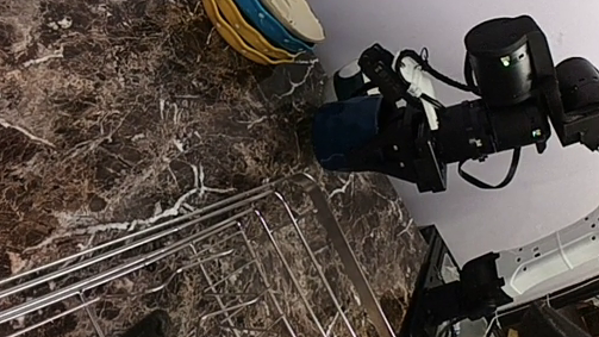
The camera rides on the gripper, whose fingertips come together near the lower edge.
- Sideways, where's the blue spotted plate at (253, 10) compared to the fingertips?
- 11.0 cm left
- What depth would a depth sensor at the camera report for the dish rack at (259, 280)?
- 38.1 cm
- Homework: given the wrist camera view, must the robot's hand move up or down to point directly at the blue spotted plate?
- Up
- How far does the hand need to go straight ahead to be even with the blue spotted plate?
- 42.5 cm
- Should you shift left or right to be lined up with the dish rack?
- Left
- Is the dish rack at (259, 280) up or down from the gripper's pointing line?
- Down
